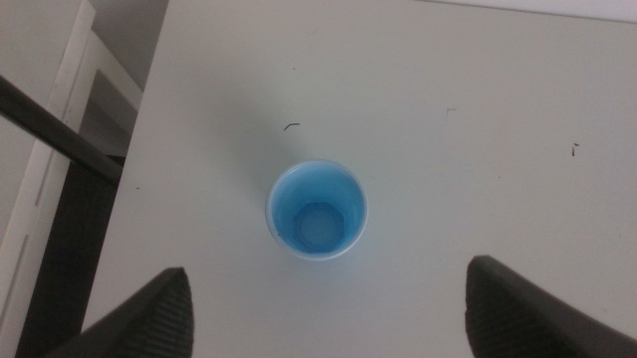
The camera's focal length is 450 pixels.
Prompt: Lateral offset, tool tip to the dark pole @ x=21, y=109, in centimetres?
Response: Left 18.5 centimetres.

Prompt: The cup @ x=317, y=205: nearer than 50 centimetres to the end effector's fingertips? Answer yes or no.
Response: Yes.

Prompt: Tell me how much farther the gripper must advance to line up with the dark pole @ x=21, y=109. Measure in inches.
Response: 6.8 inches.

